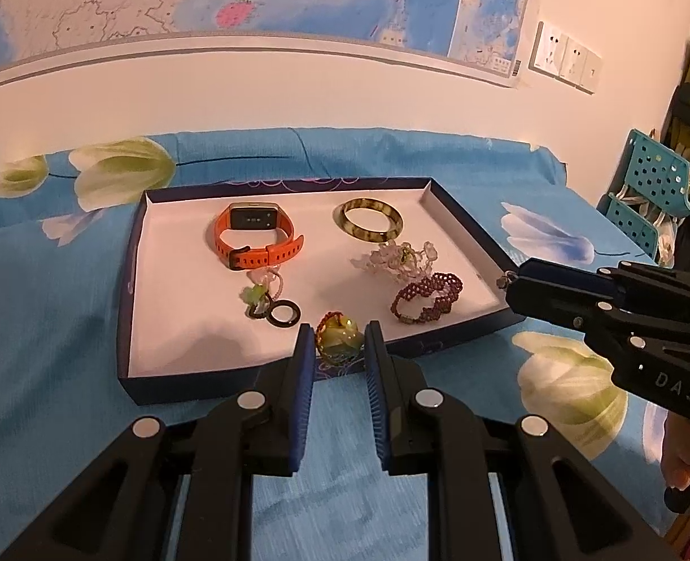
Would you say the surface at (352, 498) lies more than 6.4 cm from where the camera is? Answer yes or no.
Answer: Yes.
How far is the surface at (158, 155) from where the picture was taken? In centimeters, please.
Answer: 31.1
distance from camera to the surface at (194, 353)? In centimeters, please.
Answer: 19.8
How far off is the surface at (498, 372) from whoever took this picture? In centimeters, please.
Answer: 22.9
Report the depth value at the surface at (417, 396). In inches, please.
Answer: 3.3
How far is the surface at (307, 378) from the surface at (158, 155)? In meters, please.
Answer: 0.323
